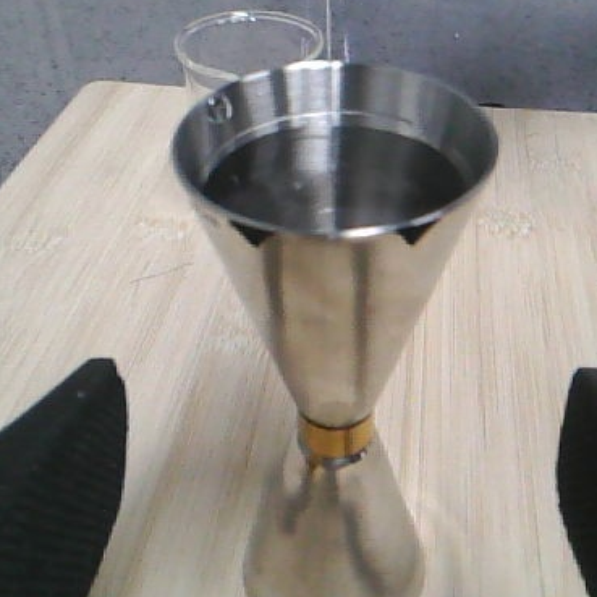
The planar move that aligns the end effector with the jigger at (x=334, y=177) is 0.1 inches left and 1.0 inches up.
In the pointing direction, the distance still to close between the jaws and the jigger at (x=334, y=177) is 1.2 inches.
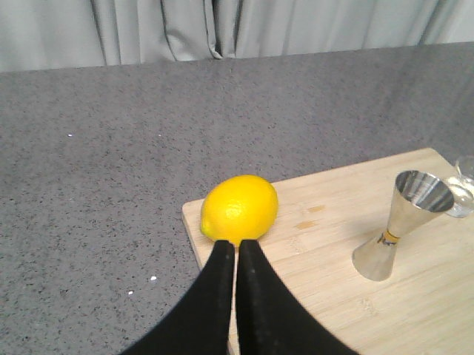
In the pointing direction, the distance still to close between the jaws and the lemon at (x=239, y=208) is 8.0 inches.
